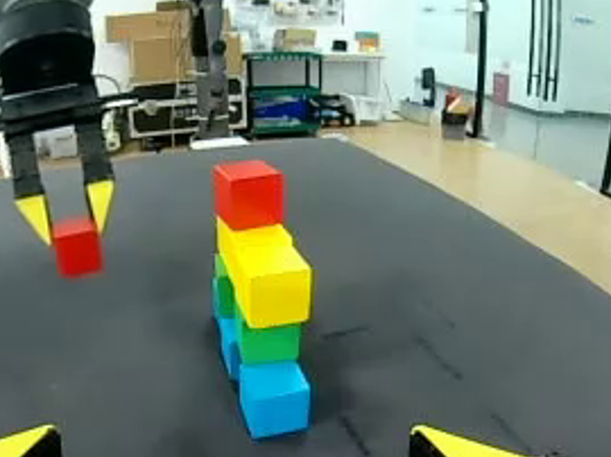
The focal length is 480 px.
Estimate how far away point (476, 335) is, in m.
0.311
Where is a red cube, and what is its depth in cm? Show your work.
Pixel: (75, 249)
Edge pixels: (76, 218), (76, 277)
Size in the image = 277 − 218 = 59 px
True size ≈ 4.0 cm
Distance = focal length × true size ÷ size in the image = 480 × 4.0 ÷ 59 = 32.5 cm
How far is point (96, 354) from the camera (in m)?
0.305
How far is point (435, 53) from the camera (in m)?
4.418
